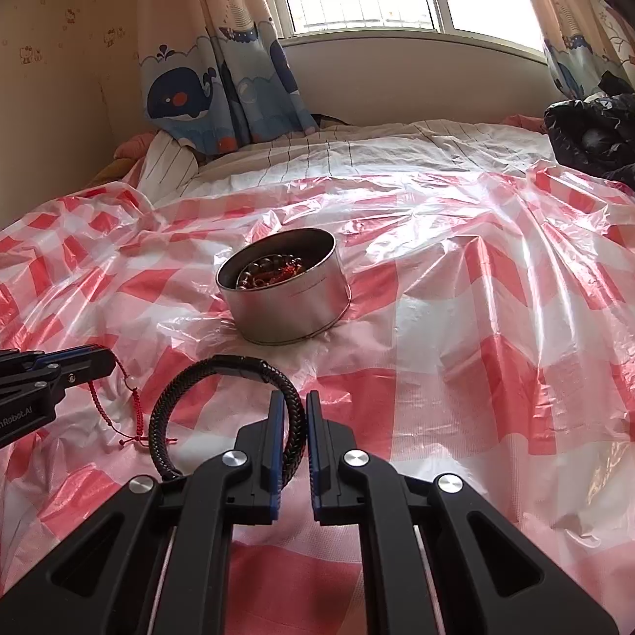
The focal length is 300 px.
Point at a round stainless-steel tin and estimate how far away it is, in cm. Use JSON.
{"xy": [286, 311], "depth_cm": 20.3}
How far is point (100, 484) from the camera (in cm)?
13.5
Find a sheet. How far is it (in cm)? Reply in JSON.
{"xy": [506, 347], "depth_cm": 12.6}
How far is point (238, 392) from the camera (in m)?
0.183
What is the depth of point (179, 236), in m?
0.352
